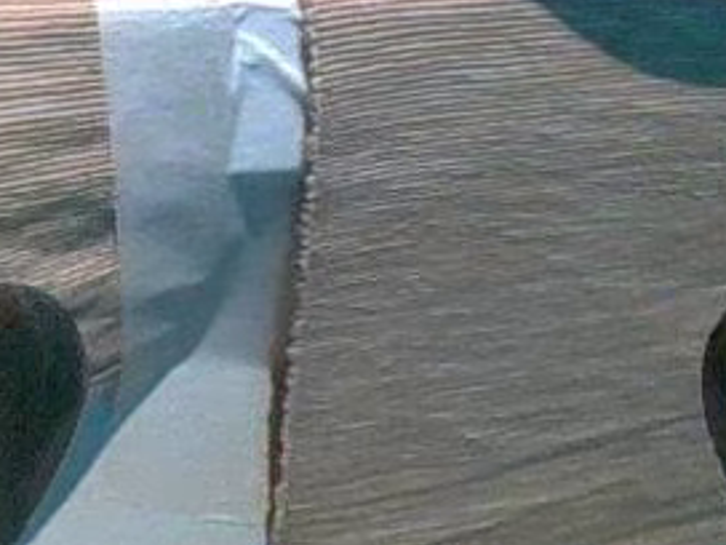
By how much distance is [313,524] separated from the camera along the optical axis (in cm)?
28.2

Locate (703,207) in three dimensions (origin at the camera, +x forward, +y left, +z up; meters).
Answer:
(0.246, -0.075, 0.015)

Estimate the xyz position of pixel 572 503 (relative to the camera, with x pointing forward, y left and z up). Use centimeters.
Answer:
(31.4, -5.9, -6.5)

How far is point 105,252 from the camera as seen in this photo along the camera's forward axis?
0.649ft

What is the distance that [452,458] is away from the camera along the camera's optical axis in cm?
28.0

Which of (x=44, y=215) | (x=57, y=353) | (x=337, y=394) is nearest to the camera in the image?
(x=57, y=353)

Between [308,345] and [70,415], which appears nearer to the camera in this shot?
[70,415]

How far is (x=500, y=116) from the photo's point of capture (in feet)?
0.692

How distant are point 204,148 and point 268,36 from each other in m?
0.023

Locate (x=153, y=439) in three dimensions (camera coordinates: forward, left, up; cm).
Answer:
(24.6, 4.8, -3.8)

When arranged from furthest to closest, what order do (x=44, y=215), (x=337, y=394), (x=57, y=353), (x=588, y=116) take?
(x=337, y=394), (x=588, y=116), (x=44, y=215), (x=57, y=353)

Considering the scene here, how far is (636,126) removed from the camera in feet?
0.735

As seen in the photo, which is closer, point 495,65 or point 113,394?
point 495,65

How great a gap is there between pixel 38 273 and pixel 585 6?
112mm

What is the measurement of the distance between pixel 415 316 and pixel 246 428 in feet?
0.159

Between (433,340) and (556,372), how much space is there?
0.131 feet

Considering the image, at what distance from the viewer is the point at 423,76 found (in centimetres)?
20.0

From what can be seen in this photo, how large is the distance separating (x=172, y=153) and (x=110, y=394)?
2.49 inches

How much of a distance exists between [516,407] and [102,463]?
101mm

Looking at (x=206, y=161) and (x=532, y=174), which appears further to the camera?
(x=532, y=174)

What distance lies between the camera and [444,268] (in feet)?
0.761

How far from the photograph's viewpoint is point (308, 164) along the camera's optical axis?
203 mm

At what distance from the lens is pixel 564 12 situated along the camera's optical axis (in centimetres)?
20.2
